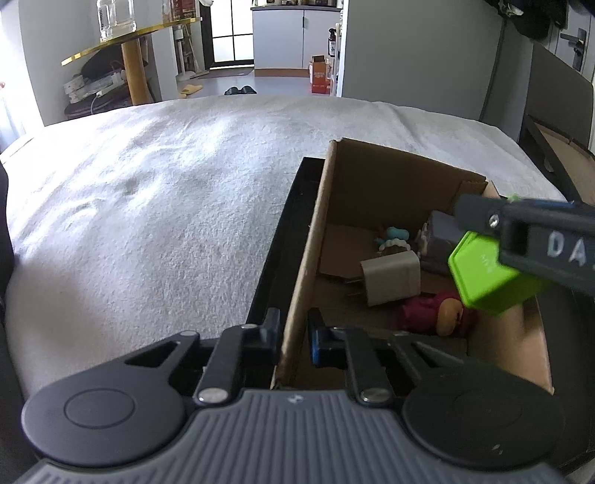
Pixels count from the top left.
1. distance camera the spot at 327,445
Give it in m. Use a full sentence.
The photo places the spot at 327,445 at a depth of 0.044 m.
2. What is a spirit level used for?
It is used to check whether a surface is perfectly horizontal or vertical.
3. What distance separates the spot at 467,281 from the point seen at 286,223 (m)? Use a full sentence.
The direct distance between the spot at 467,281 and the point seen at 286,223 works out to 0.166 m.
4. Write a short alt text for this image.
A black robotic gripper at an open cardboard box holding a white charger and other small items.
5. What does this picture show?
It shows a black gripper at a cardboard box of small objects on a cloth-covered surface in a room, with a bright green object over the box.
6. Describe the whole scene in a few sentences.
A black gripper is at an open cardboard box that sits on a surface covered with a pale cloth. Inside the box are a white plug-in charger, a dark blocky item, a small figure in dark red and a little blue and white item, with a bright green block-like object above them. In the background there is a round-edged table on a wooden leg, white cabinets and a pair of dark shoes on the floor.
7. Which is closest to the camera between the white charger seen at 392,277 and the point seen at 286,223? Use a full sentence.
The white charger seen at 392,277 and the point seen at 286,223 differ in depth, and the closer of them is the white charger.
